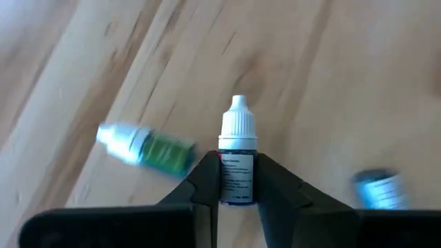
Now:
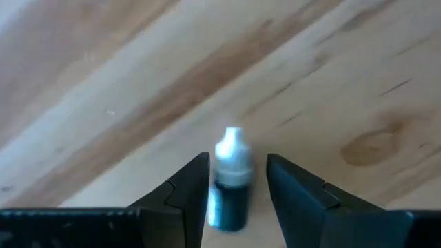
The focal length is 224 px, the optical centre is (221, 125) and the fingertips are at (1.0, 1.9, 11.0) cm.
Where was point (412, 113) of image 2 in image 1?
[255, 52]
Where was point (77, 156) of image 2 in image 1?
out of view
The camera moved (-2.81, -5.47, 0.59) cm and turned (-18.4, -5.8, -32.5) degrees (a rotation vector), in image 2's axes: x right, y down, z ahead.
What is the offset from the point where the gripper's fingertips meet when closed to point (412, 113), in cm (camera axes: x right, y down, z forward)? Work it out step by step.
Match in image 1: (255, 52)
Lens distortion: small
Without the rotation = (255, 52) rotated by (18.4, 5.8, 32.5) degrees = (348, 5)
Disparity in y = 5 - 113 = -108 px
Pixels from centre = 5 - 125 = -120 px
Depth = (focal length × move down - pixels from centre × move ahead) / disparity = (224 × (-5.47) - (-120) × 0.59) / (-108) = (-1225.28 - (-70.8)) / (-108) = -1154.48 / (-108) = 10.7 cm
Right of the camera = (x - centre x) × depth / focal length = (412 - 221) × 10.7 / 224 = 9.1 cm
Down from the camera = (y - centre y) × depth / focal length = (113 - 125) × 10.7 / 224 = -0.6 cm
From the fingertips = (right, down, depth) - fingertips = (9.1, -0.6, 10.7) - (1.0, 1.9, 11.0) = (8.1, -2.5, -0.3) cm
Would closing now pinch that exact spot? no
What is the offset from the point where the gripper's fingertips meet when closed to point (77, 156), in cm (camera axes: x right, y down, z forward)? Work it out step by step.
Match in image 1: out of view, so can't triangulate
Depth ≈ 12.2 cm
Right of the camera ≈ -8.0 cm
Down from the camera ≈ 1.7 cm
From the fingertips = (right, down, depth) - fingertips = (-8.0, 1.7, 12.2) - (1.0, 1.9, 11.0) = (-9.0, -0.2, 1.2) cm
Would closing now pinch that exact spot? no
